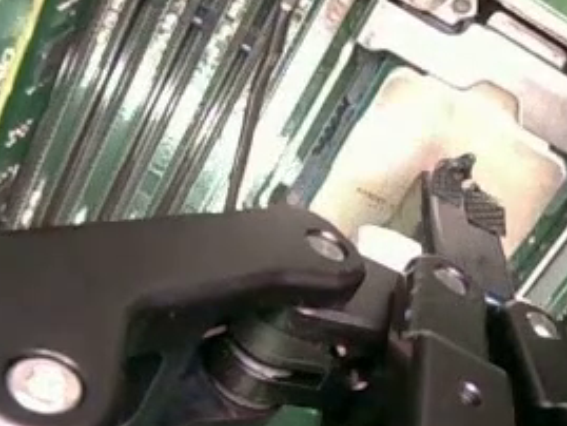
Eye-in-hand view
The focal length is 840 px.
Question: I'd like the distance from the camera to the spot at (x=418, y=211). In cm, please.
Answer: 15.7 centimeters

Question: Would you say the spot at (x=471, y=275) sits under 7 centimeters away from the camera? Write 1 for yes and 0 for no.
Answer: 0

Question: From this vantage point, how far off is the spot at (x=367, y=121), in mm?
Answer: 165 millimeters

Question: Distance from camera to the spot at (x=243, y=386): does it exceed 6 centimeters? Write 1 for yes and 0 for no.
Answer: 1

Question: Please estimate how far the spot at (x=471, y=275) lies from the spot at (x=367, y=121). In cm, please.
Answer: 4.3 centimeters

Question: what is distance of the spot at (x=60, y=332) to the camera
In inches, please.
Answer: 3.1 inches

